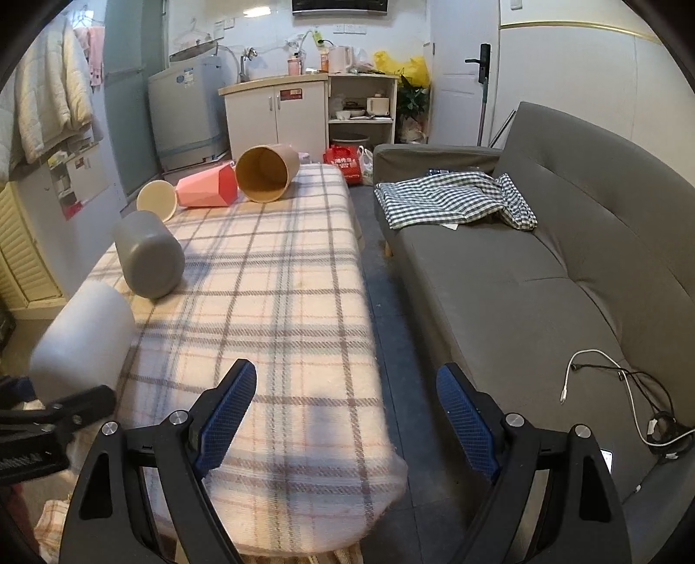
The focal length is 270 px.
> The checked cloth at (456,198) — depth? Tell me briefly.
Seen from the camera, the checked cloth at (456,198) lies at a depth of 769 millimetres.
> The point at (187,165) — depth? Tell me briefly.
Seen from the camera, the point at (187,165) lies at a depth of 1528 millimetres.
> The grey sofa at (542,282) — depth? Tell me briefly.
Seen from the camera, the grey sofa at (542,282) lies at a depth of 549 millimetres.
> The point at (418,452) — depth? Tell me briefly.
Seen from the camera, the point at (418,452) lies at a depth of 544 millimetres.
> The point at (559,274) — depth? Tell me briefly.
Seen from the camera, the point at (559,274) lies at a depth of 576 millimetres.
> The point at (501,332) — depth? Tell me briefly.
Seen from the camera, the point at (501,332) lies at a depth of 446 millimetres.
